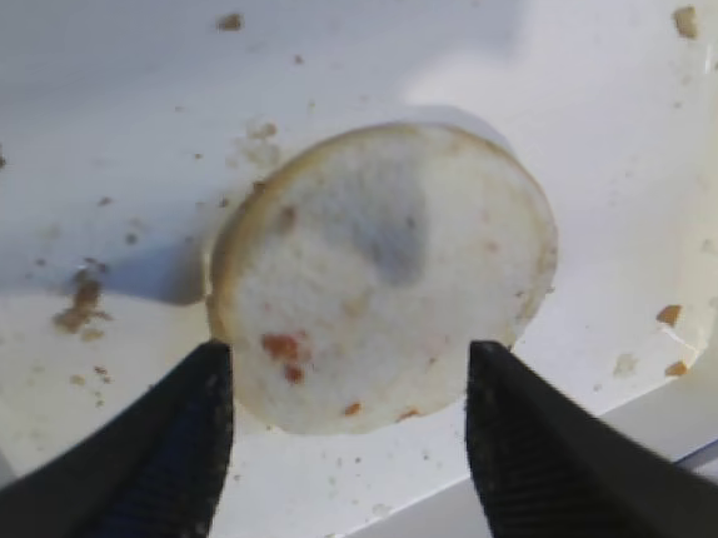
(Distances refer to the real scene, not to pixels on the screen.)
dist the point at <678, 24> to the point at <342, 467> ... 16 cm.
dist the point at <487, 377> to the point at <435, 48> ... 8 cm.
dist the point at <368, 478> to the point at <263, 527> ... 4 cm.
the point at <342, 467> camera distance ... 20 cm.
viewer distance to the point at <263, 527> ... 20 cm.
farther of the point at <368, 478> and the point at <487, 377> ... The point at <368, 478>.
